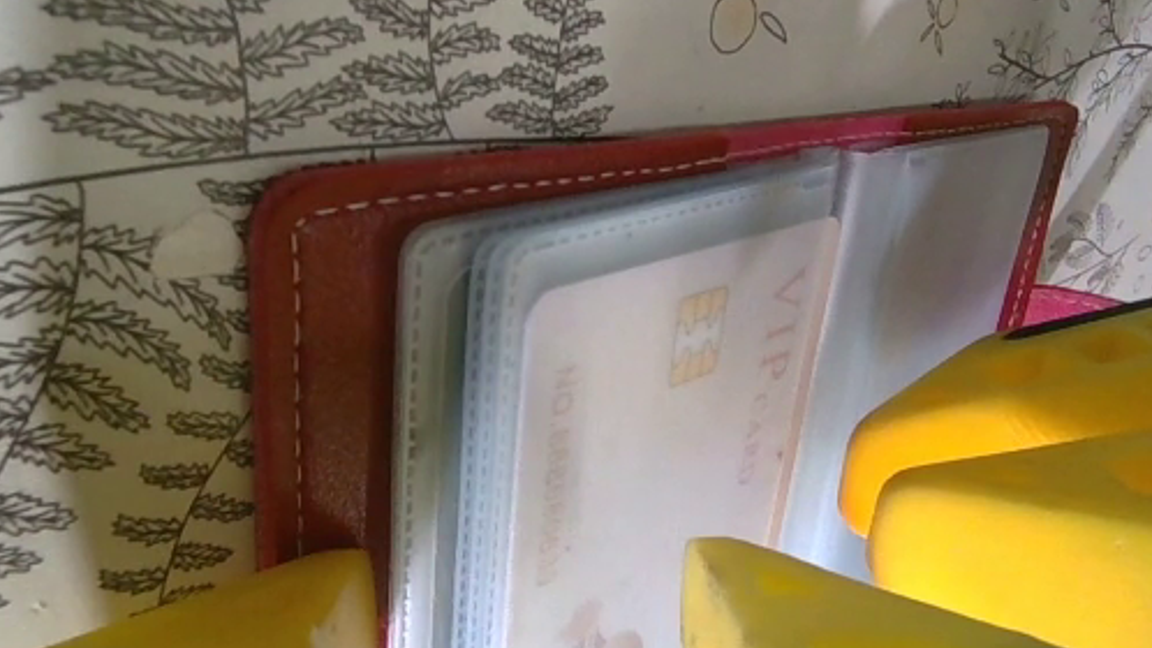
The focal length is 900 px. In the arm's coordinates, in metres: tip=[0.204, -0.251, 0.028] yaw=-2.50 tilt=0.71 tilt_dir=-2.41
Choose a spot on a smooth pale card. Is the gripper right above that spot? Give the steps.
Smooth pale card: at (655, 422)
Spot straight below the gripper: (503, 567)
Gap right in the picture ≈ 0.024 m
Gap up in the picture ≈ 0.008 m
Picture right, in the arm's axes = (cos(yaw), sin(yaw)) = (cos(-2.50), sin(-2.50)) = (-0.801, -0.598)
Picture up, in the arm's axes = (-sin(yaw), cos(yaw)) = (0.598, -0.801)
Move = gap right × picture right + gap up × picture up = 0.024 × (-0.801, -0.598) + 0.008 × (0.598, -0.801) = (-0.014, -0.021) m
Goal = tip + move = (0.204, -0.251) + (-0.014, -0.021) = (0.190, -0.272) m
Distance to move = √((-0.014)² + (-0.021)²) = 0.025 m
Lined up (within 0.02 m)? 0.025 ≥ 0.02, so no
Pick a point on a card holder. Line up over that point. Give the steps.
Card holder: at (315, 373)
Spot straight below the gripper: (503, 567)
Gap right in the picture ≈ -0.016 m
Gap up in the picture ≈ 0.027 m
Picture right, in the arm's axes = (cos(yaw), sin(yaw)) = (cos(-2.50), sin(-2.50)) = (-0.801, -0.598)
Picture up, in the arm's axes = (-sin(yaw), cos(yaw)) = (0.598, -0.801)
Move = gap right × picture right + gap up × picture up = -0.016 × (-0.801, -0.598) + 0.027 × (0.598, -0.801) = (0.029, -0.012) m
Goal = tip + move = (0.204, -0.251) + (0.029, -0.012) = (0.233, -0.263) m
Distance to move = √(0.029² + (-0.012)²) = 0.031 m
Already lined up (within 0.02 m)? 0.031 ≥ 0.02, so no
